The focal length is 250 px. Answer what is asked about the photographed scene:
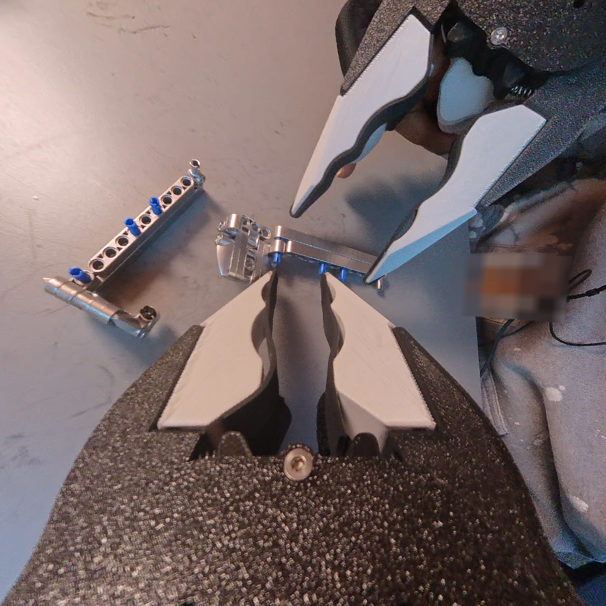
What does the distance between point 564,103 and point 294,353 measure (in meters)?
0.170

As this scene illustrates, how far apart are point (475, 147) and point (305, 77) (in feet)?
0.560

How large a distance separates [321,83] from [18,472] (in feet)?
1.030

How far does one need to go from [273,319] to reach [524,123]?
0.153m

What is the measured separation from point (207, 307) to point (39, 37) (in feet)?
0.607

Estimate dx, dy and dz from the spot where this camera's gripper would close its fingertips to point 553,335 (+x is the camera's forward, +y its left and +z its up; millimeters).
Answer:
(34, -184, -39)

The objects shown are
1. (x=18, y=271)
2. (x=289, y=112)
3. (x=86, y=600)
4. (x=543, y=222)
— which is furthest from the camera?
(x=543, y=222)

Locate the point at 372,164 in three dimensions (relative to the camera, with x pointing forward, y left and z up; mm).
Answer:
(219, -60, 119)

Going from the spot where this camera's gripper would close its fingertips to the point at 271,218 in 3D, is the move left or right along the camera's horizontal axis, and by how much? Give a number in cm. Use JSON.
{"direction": "left", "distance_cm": 2.2}

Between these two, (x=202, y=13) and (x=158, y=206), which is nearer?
(x=158, y=206)

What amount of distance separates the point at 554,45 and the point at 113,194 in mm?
214

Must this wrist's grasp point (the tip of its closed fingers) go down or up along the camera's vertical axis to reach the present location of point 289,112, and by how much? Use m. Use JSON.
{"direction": "up", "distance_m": 0.135}

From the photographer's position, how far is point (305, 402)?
156 mm

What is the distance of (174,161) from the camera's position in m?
0.161

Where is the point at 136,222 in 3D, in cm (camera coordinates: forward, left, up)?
(13.1, 8.6, 4.1)

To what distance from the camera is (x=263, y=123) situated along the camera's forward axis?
189 millimetres

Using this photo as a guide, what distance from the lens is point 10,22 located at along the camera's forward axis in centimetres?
14.5

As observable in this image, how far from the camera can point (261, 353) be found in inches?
3.30

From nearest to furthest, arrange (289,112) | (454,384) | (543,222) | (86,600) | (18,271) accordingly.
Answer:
(86,600) → (454,384) → (18,271) → (289,112) → (543,222)

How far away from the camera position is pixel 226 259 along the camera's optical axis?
139mm

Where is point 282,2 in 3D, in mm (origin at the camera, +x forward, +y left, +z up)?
(223, 18, 264)

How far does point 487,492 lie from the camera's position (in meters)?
0.052

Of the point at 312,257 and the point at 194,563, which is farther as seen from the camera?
the point at 312,257

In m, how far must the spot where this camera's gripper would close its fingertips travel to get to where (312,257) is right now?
0.019

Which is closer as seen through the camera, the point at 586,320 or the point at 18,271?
the point at 18,271

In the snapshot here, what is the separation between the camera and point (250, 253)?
0.481ft

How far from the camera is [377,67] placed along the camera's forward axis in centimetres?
12.2
